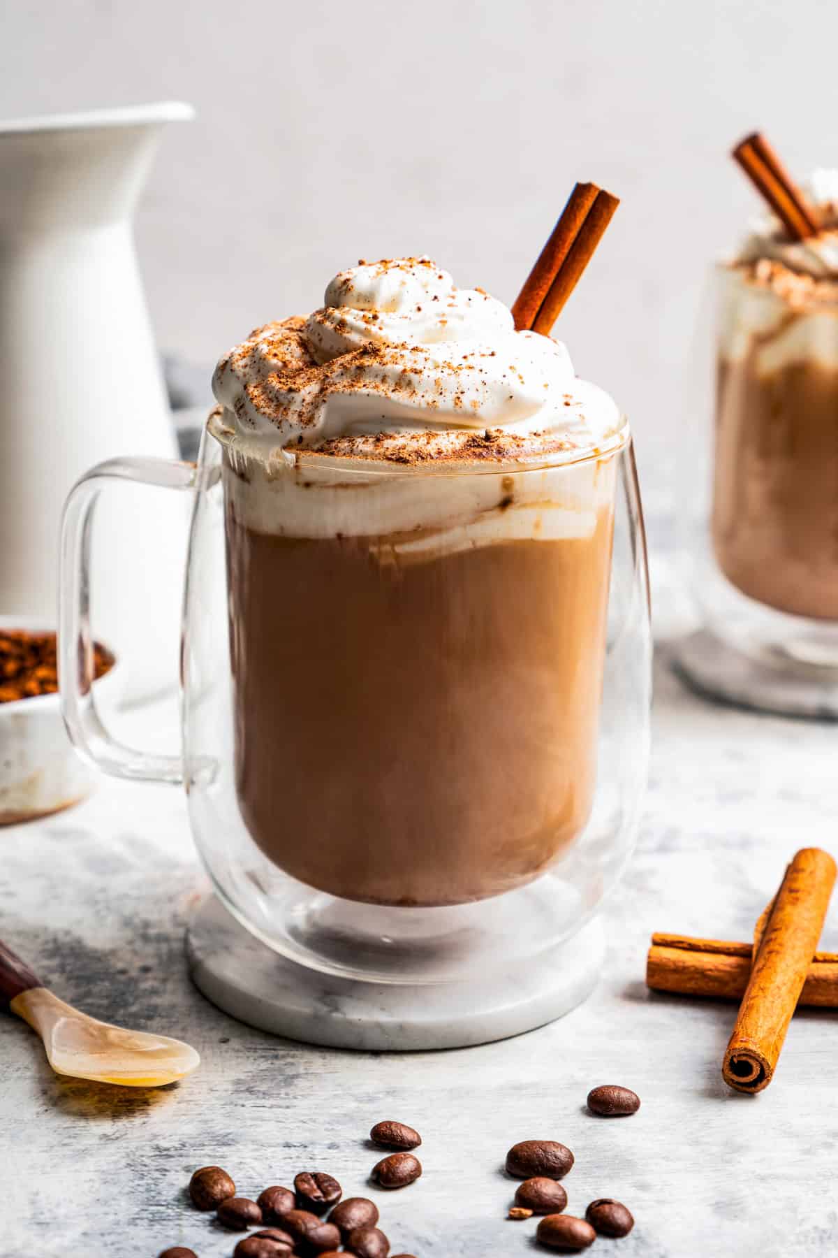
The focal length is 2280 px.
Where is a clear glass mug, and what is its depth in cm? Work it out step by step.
Pixel: (397, 701)
Opposite edges: (100, 465), (613, 882)
Apparent size = sqrt((613 - 100)^2 + (882 - 465)^2) = 661 px
True size: about 12.9 cm
Depth = focal length * true size / apparent size = 2280 * 12.9 / 661 = 44.5 cm
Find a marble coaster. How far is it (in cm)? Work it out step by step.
Pixel: (382, 1006)
Opposite edges: (193, 979), (578, 1001)
Apparent size = sqrt((578 - 193)^2 + (1001 - 979)^2) = 386 px
True size: about 7.7 cm
Depth = focal length * true size / apparent size = 2280 * 7.7 / 386 = 45.5 cm
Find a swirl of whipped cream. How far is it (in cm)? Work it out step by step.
Pixel: (408, 371)
Opposite edges: (220, 364), (612, 402)
Apparent size = sqrt((612 - 220)^2 + (402 - 364)^2) = 394 px
True size: about 7.4 cm
Depth = focal length * true size / apparent size = 2280 * 7.4 / 394 = 42.8 cm
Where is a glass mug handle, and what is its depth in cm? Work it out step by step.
Pixel: (81, 619)
Opposite edges: (98, 767), (108, 460)
Apparent size = sqrt((108 - 98)^2 + (767 - 460)^2) = 307 px
True size: about 6.5 cm
Depth = focal length * true size / apparent size = 2280 * 6.5 / 307 = 48.3 cm
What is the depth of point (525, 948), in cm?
46.8
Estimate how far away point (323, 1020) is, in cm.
45.1
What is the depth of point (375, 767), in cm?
43.7
